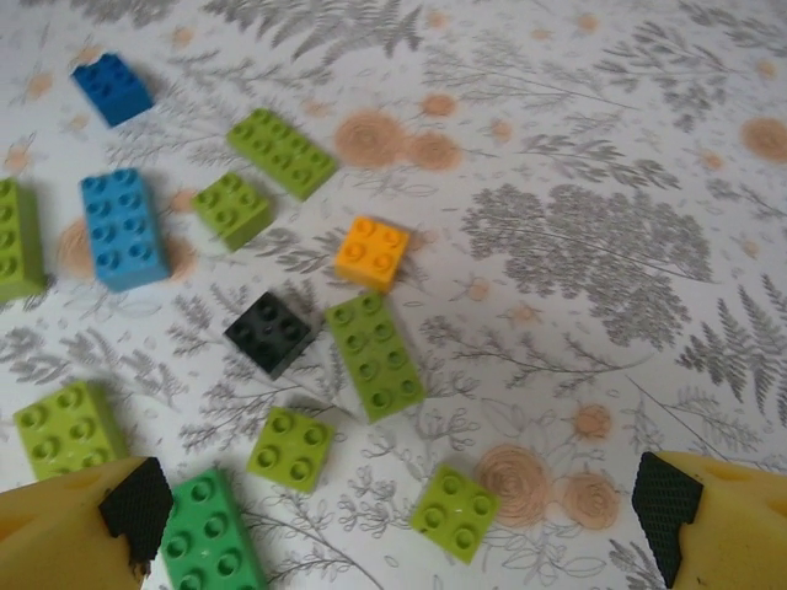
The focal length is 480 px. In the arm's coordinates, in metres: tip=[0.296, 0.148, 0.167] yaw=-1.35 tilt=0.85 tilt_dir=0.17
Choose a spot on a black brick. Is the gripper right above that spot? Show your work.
Black brick: at (268, 333)
Going straight down, the gripper lands at: (380, 492)
Offset right in the image ≈ -0.056 m
Offset up in the image ≈ 0.073 m
Image right, in the arm's axes = (cos(yaw), sin(yaw)) = (cos(-1.35), sin(-1.35)) = (0.219, -0.976)
Image up, in the arm's axes = (-sin(yaw), cos(yaw)) = (0.976, 0.219)
Move = offset right × image right + offset up × image up = -0.056 × (0.219, -0.976) + 0.073 × (0.976, 0.219) = (0.059, 0.071) m
Goal = tip + move = (0.296, 0.148) + (0.059, 0.071) = (0.355, 0.219) m
Length of the move = √(0.059² + 0.071²) = 0.092 m
Lined up (within 0.02 m)? 0.092 ≥ 0.02, so no
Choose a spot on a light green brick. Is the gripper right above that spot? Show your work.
Light green brick: at (454, 511)
Going straight down, the gripper lands at: (380, 492)
Offset right in the image ≈ 0.033 m
Offset up in the image ≈ -0.009 m
Image right, in the arm's axes = (cos(yaw), sin(yaw)) = (cos(-1.35), sin(-1.35)) = (0.219, -0.976)
Image up, in the arm's axes = (-sin(yaw), cos(yaw)) = (0.976, 0.219)
Move = offset right × image right + offset up × image up = 0.033 × (0.219, -0.976) + (-0.009) × (0.976, 0.219) = (-0.002, -0.034) m
Goal = tip + move = (0.296, 0.148) + (-0.002, -0.034) = (0.294, 0.114) m
Length of the move = √((-0.002)² + (-0.034)²) = 0.034 m
Lined up (within 0.02 m)? 0.034 ≥ 0.02, so no
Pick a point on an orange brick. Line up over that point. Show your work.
Orange brick: at (371, 252)
Going straight down, the gripper lands at: (380, 492)
Offset right in the image ≈ -0.005 m
Offset up in the image ≈ 0.120 m
Image right, in the arm's axes = (cos(yaw), sin(yaw)) = (cos(-1.35), sin(-1.35)) = (0.219, -0.976)
Image up, in the arm's axes = (-sin(yaw), cos(yaw)) = (0.976, 0.219)
Move = offset right × image right + offset up × image up = -0.005 × (0.219, -0.976) + 0.120 × (0.976, 0.219) = (0.116, 0.031) m
Goal = tip + move = (0.296, 0.148) + (0.116, 0.031) = (0.412, 0.179) m
Length of the move = √(0.116² + 0.031²) = 0.120 m
Lined up already (within 0.02 m)? 0.120 ≥ 0.02, so no
